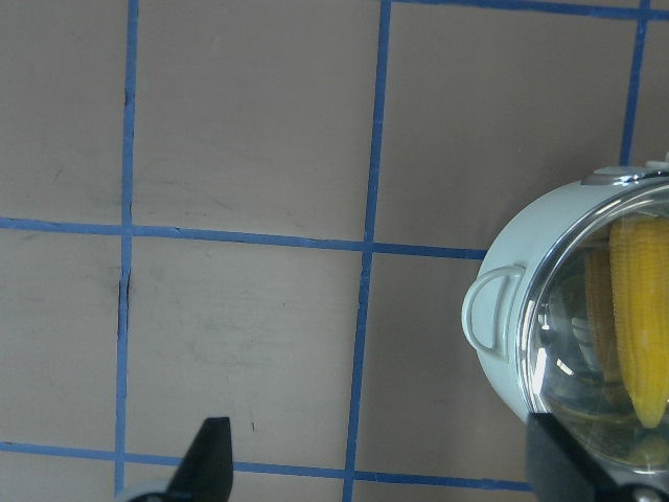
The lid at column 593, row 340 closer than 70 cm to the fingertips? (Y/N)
Y.
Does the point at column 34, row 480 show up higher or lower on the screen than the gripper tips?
Lower.
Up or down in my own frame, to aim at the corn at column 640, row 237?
Up.
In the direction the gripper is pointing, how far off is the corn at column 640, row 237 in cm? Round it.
23 cm.
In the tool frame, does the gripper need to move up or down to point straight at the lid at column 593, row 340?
Down.
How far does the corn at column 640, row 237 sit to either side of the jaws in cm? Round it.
Right 23 cm.
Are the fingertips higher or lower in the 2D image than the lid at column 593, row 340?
Lower.
